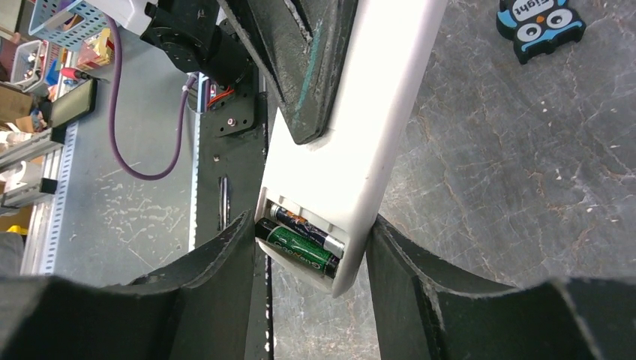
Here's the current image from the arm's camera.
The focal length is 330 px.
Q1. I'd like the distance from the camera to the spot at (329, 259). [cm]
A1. 13.0

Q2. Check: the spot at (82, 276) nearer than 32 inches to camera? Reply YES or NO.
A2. YES

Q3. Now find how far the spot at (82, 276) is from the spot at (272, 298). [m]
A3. 0.378

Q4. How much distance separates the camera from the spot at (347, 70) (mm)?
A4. 113

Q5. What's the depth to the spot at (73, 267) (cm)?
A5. 54.9

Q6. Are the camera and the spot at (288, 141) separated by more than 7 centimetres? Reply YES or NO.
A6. YES

